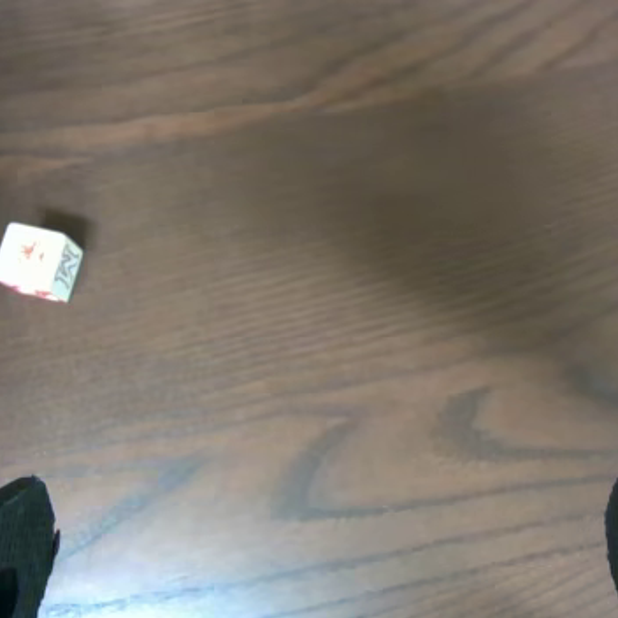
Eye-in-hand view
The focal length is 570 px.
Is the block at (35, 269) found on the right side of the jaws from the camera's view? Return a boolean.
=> False
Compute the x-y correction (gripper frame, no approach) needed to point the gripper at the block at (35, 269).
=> Left by 6 in and down by 1 in.
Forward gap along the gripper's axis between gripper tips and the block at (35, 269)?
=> 8 in.
